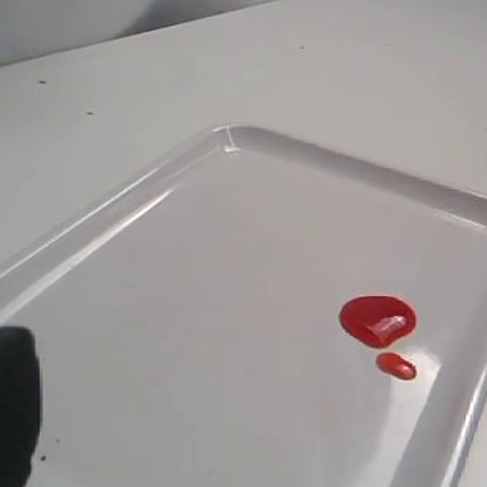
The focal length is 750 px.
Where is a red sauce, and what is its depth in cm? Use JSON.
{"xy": [377, 321], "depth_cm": 32.6}
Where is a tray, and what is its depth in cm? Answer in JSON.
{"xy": [231, 448], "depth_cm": 25.6}
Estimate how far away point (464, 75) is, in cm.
60.8
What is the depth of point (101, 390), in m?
0.268
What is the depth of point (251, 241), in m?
0.362
